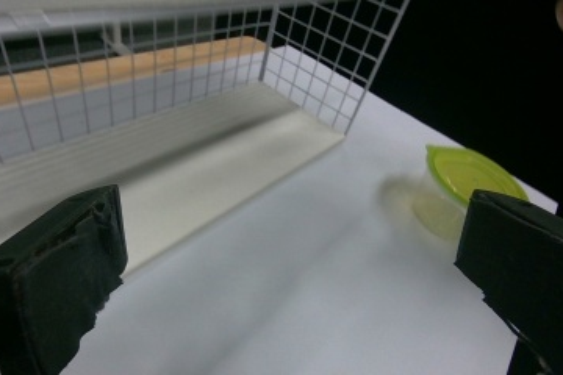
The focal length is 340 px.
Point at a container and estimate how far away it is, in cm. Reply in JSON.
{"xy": [460, 172], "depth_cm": 34.9}
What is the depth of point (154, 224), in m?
0.278
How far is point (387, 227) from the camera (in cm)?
35.5
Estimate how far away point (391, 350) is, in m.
0.259
